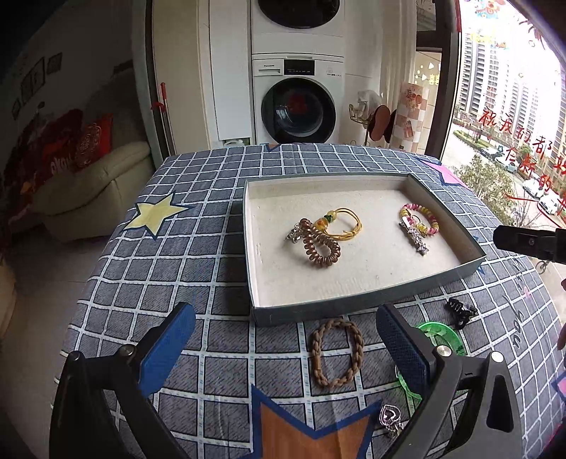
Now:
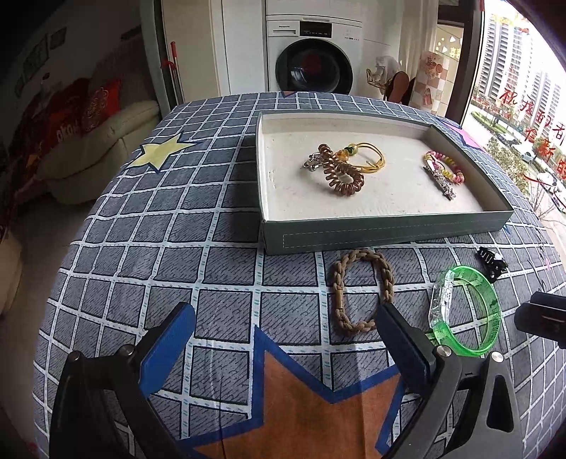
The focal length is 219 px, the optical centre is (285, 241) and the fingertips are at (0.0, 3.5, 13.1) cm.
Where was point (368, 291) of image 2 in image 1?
[341, 353]
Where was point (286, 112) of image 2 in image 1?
[270, 178]
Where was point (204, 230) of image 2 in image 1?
[203, 303]
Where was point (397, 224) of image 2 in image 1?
[368, 296]
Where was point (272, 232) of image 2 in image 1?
[261, 314]
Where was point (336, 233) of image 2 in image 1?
[314, 309]
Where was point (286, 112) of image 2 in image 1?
[270, 179]
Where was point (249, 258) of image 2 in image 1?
[243, 330]
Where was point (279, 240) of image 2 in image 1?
[267, 318]
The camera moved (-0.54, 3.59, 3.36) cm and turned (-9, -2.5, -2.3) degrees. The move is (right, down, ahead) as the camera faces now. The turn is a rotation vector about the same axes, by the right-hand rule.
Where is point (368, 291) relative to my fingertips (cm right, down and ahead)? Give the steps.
In image 1: (341, 353)
Lens distortion: too large to triangulate
Estimated depth ≈ 14.0 cm
Right of the camera ≈ 5.7 cm
Down from the camera ≈ 3.4 cm
Offset = (right, down, depth) - fingertips = (5.7, 3.4, 14.0) - (0.0, 3.5, 13.1) = (5.7, -0.1, 0.9) cm
Between the fingers? no
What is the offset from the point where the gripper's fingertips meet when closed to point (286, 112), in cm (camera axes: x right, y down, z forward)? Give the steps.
In image 1: (270, 178)
Lens distortion: too large to triangulate
Estimated depth ≈ 26.1 cm
Right of the camera ≈ 0.1 cm
Down from the camera ≈ -17.6 cm
Offset = (right, down, depth) - fingertips = (0.1, -17.6, 26.1) - (0.0, 3.5, 13.1) = (0.1, -21.1, 13.0) cm
Between the fingers? no
